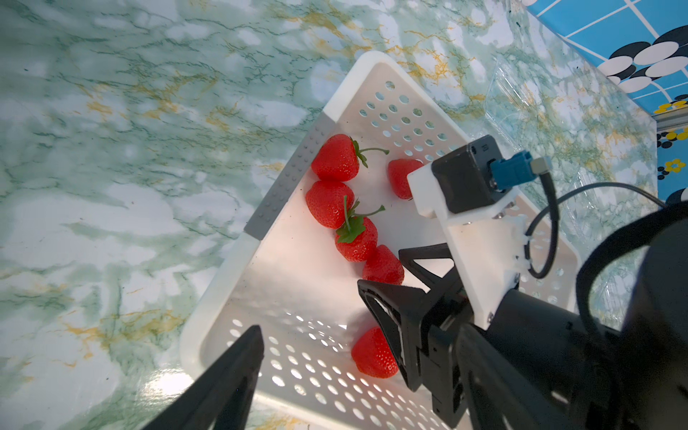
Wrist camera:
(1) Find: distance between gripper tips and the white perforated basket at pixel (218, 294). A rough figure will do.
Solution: 7 cm
